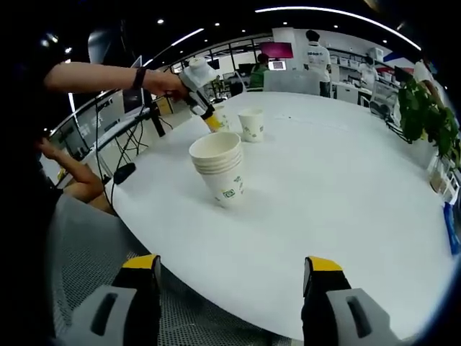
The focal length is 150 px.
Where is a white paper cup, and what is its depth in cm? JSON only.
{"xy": [250, 117], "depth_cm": 35.3}
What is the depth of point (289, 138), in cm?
40.6
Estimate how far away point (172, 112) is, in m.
3.796
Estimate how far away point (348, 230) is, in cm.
17.8
